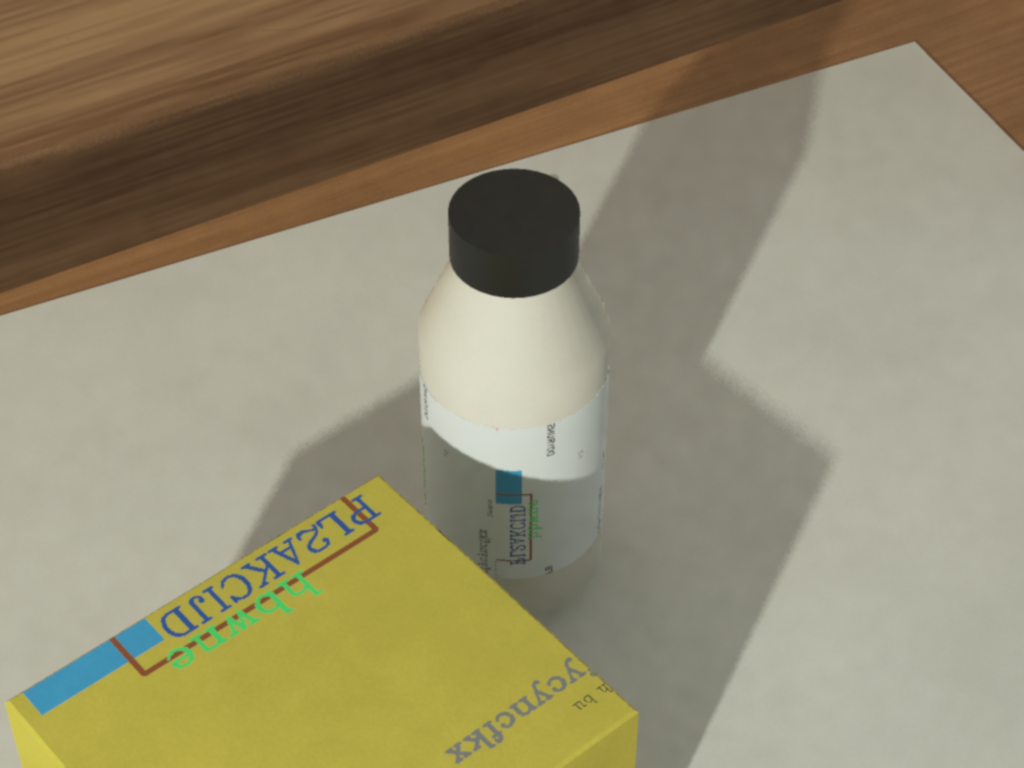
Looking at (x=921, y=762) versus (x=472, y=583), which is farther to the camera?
(x=921, y=762)

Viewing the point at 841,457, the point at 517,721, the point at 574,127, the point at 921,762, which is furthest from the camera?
the point at 574,127

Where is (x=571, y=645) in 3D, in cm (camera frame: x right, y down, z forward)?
(1.5, 6.6, 55.7)

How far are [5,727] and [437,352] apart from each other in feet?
0.472

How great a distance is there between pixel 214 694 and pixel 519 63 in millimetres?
681

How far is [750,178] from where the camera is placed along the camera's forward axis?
686 mm

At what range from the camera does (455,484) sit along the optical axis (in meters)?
0.535

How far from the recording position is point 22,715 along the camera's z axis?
45.3 centimetres

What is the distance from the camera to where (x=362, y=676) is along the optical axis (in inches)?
18.09

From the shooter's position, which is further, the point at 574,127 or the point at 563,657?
the point at 574,127

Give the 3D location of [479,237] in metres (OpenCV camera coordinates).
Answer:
(-0.007, -0.033, 0.490)

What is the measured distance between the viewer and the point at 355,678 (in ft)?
1.506

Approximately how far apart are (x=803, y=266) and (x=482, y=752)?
256mm

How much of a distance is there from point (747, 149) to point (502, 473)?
21.0 centimetres

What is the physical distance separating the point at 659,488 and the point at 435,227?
124mm

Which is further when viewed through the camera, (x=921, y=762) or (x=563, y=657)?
(x=921, y=762)

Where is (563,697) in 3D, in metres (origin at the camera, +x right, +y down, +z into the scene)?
(0.011, 0.065, 0.456)

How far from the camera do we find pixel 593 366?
51.2 cm

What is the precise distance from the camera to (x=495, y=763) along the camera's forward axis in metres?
0.444

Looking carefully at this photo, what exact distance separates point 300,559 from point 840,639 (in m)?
0.153

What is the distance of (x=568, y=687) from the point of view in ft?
1.501

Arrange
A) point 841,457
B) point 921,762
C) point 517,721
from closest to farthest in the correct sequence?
point 517,721 < point 921,762 < point 841,457

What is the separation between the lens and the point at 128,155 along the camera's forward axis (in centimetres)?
100.9
